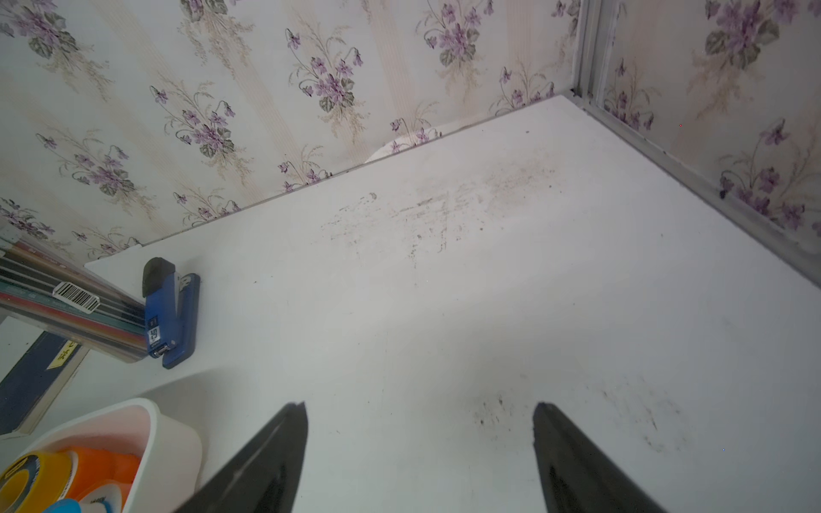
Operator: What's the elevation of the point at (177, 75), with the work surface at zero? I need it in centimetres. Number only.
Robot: 20.4
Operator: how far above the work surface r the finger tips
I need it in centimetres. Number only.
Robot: 16.1
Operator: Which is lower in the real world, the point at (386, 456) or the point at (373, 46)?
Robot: point at (386, 456)
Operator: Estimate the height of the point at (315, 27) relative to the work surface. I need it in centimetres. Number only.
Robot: 19.4
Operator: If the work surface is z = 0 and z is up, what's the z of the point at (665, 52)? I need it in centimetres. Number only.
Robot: 5.8
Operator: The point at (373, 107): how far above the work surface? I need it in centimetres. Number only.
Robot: 6.6
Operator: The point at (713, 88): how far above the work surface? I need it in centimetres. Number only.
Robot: 4.1
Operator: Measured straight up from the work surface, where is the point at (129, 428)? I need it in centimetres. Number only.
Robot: 3.9
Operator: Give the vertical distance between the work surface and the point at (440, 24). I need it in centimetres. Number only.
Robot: 14.2
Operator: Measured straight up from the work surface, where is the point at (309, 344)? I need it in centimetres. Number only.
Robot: 0.0
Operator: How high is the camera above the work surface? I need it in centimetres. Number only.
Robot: 26.2
